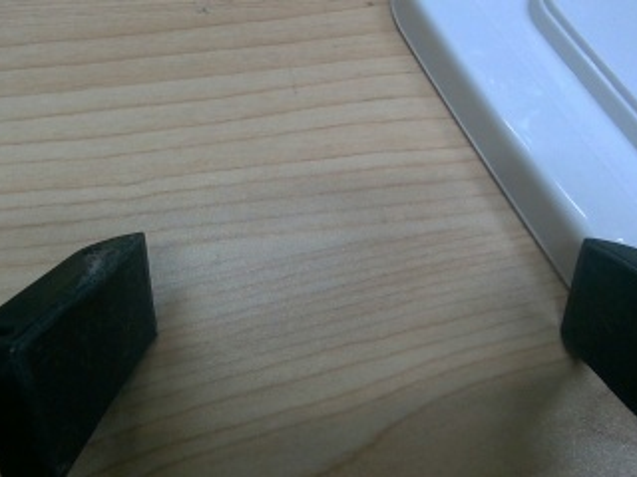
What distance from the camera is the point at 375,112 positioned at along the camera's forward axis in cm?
12.5

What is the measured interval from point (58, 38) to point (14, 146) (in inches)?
1.66

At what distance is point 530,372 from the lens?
94mm

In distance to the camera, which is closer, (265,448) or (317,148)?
(265,448)

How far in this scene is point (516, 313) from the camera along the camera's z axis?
3.94 inches

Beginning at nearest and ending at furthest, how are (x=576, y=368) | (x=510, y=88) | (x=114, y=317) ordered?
(x=114, y=317) → (x=576, y=368) → (x=510, y=88)

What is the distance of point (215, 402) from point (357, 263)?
0.146 feet

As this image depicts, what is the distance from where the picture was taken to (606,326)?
0.249 feet

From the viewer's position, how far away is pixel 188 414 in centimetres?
9.1

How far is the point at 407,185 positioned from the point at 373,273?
0.088 ft

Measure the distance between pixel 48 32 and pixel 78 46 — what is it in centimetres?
1.3

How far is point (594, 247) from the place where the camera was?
0.077 meters

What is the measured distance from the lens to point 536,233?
0.354 ft

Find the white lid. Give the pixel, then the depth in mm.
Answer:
(594, 128), 113 mm

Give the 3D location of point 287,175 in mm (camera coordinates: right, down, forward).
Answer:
(-8, -17, 116)

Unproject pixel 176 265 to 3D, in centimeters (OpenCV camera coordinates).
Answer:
(-3.5, 0.7, 10.5)

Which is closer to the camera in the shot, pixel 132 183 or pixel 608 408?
pixel 608 408

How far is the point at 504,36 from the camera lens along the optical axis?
0.408 ft
